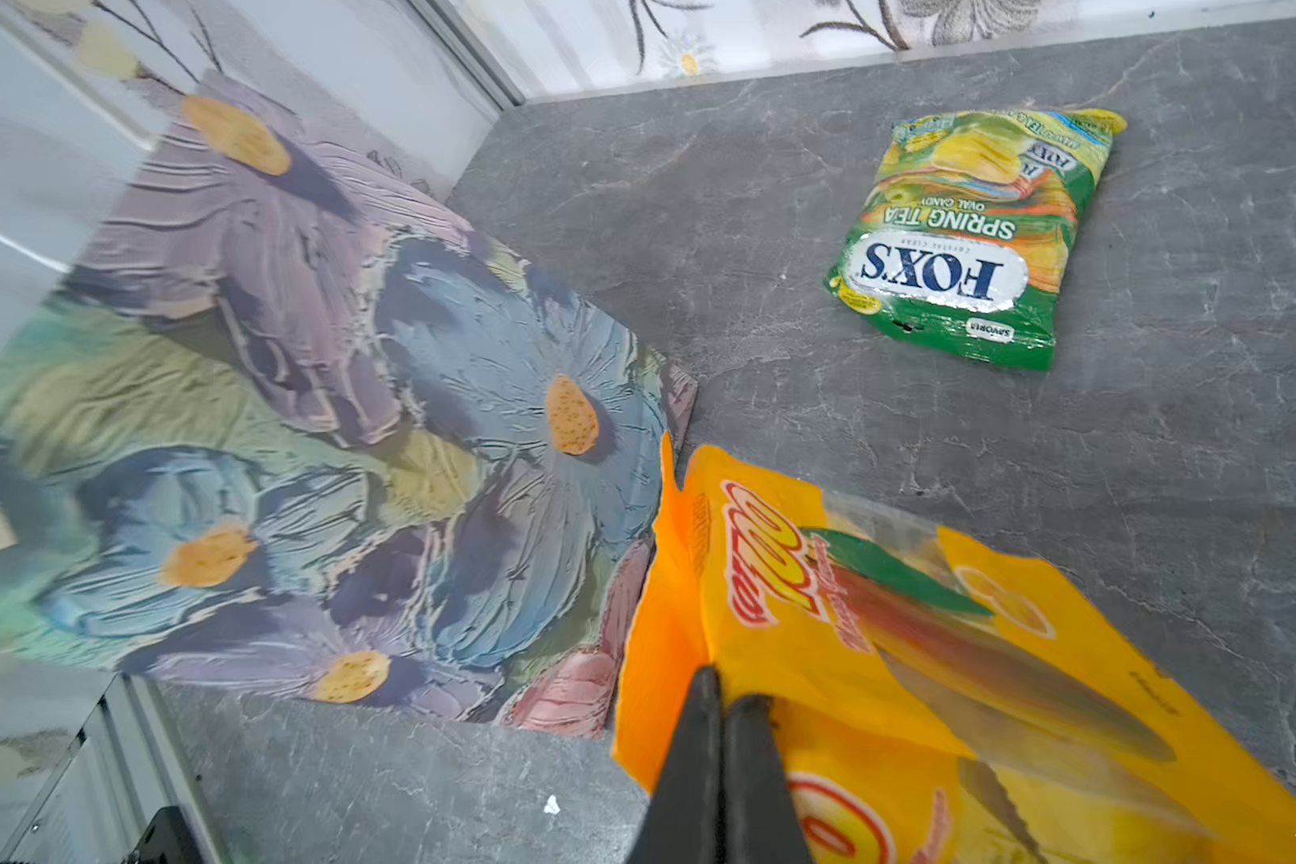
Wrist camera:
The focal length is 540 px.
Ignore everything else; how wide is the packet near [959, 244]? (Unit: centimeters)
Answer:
The packet near [959, 244]: about 11.4 centimetres.
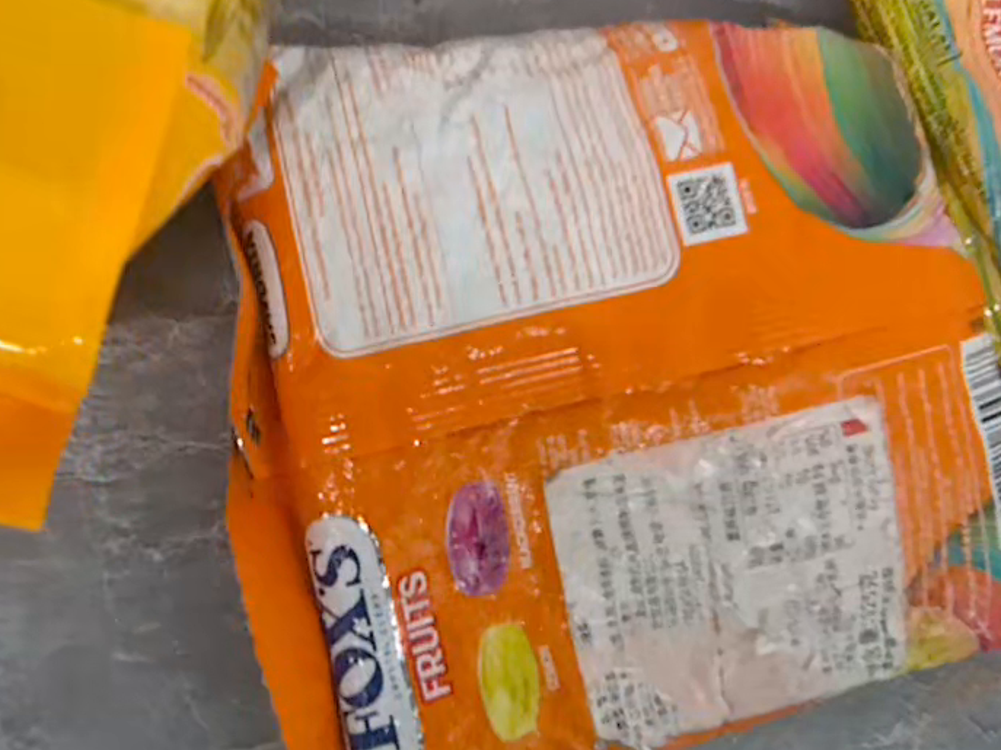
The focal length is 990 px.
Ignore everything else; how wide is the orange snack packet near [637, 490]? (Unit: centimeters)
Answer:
The orange snack packet near [637, 490]: about 13.9 centimetres.
